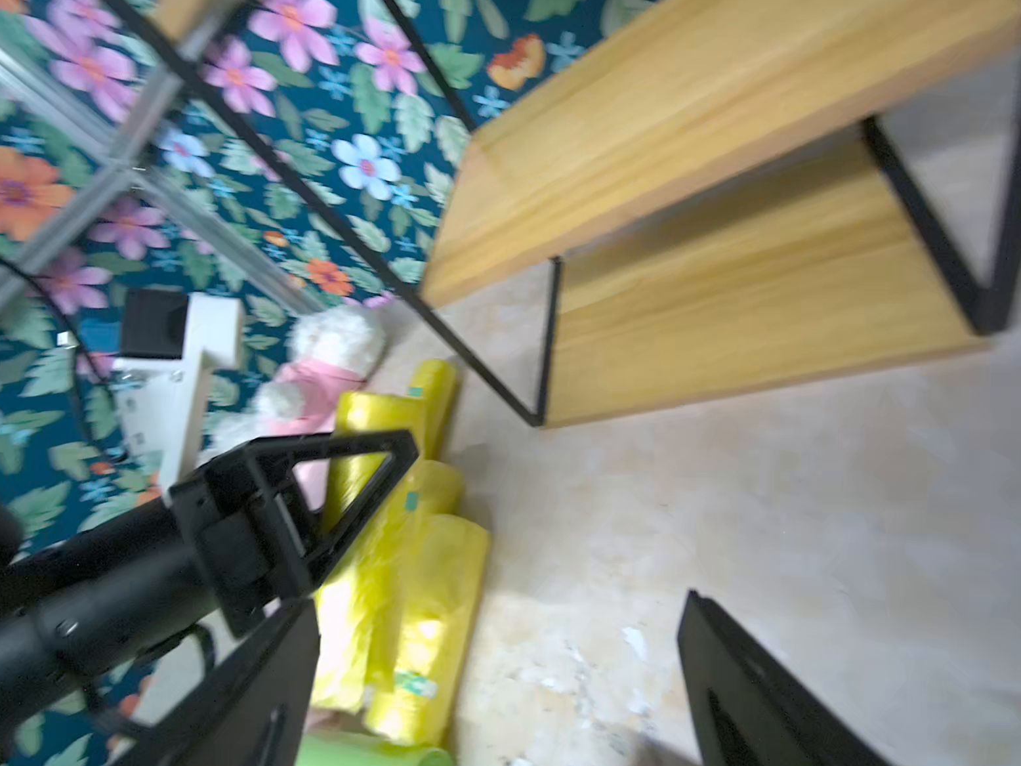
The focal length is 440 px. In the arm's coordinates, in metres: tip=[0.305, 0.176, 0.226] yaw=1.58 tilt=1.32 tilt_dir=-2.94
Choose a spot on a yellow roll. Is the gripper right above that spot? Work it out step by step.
Yellow roll: at (410, 711)
Where the gripper would land: (754, 756)
Error right in the picture ~ -0.187 m
Error up in the picture ~ 0.028 m
Picture right, in the arm's axes = (cos(yaw), sin(yaw)) = (cos(1.58), sin(1.58)) = (-0.009, 1.000)
Picture up, in the arm's axes = (-sin(yaw), cos(yaw)) = (-1.000, -0.009)
Move = error right * picture right + error up * picture up = -0.187 * (-0.009, 1.000) + 0.028 * (-1.000, -0.009) = (-0.026, -0.187) m
Goal = tip + move = (0.305, 0.176) + (-0.026, -0.187) = (0.279, -0.011) m
Length of the move = sqrt((-0.026)**2 + (-0.187)**2) = 0.189 m
Lined up (within 0.02 m)? 0.189 >= 0.02, so no
